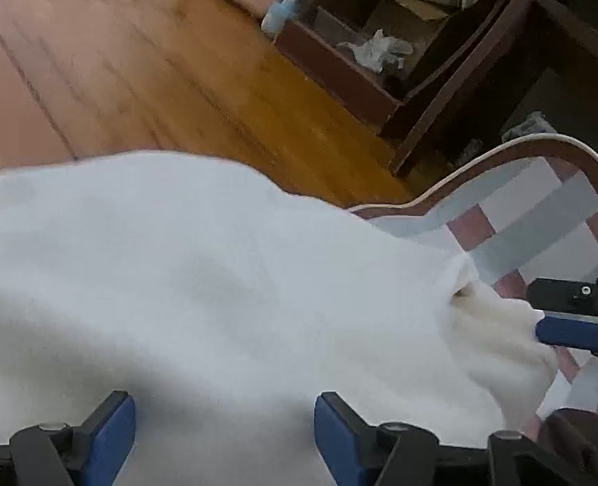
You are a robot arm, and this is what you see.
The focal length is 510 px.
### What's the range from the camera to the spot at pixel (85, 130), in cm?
44.2 centimetres

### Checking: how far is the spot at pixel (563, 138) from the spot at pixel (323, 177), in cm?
35.2 centimetres

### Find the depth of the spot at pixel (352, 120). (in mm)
962 millimetres

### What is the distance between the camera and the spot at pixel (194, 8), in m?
1.038 metres

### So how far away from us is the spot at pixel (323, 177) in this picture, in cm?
66.4 centimetres

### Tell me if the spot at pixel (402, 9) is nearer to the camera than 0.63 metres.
no

